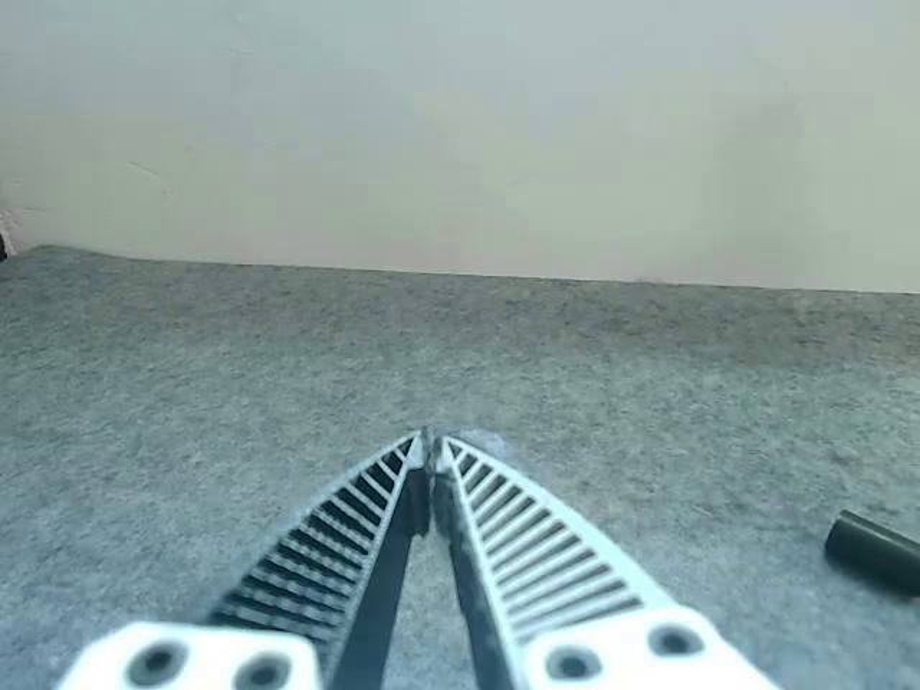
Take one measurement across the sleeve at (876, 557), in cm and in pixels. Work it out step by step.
Physical size ≈ 2.1 cm
Opposite edges: (867, 578), (889, 530)
Size in pixels = √((889 − 867)² + (578 − 530)²) = 53 px
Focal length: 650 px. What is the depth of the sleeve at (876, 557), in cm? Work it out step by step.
Depth = focal length × physical size / size in pixels = 650 × 2.1 / 53 = 25.8 cm
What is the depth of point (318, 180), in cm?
46.9
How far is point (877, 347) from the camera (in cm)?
38.1
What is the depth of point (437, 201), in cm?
46.1
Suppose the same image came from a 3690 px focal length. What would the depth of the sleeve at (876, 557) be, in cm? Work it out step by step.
Depth = focal length × physical size / size in pixels = 3690 × 2.1 / 53 = 146.2 cm
